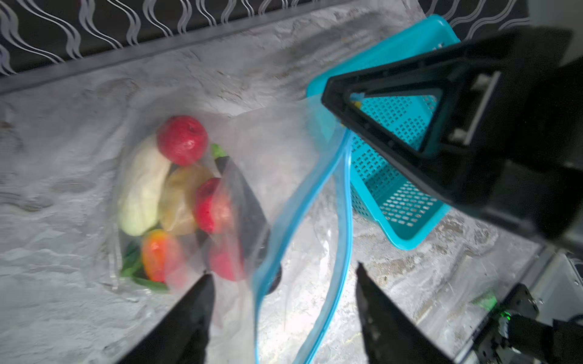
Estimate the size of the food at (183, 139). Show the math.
Real size ≈ 6.0 cm
Endpoints: (167, 158), (199, 122)
Apparent size = √((199 - 167)² + (158 - 122)²) = 48 px
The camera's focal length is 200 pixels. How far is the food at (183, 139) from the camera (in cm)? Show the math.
Depth = focal length · real size / apparent size = 200 · 6.0 / 48 = 25.0 cm
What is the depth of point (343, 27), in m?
0.457
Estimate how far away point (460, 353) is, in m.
0.394
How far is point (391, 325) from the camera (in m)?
0.071
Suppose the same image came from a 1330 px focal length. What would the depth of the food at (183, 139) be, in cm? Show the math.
Depth = focal length · real size / apparent size = 1330 · 6.0 / 48 = 166.2 cm
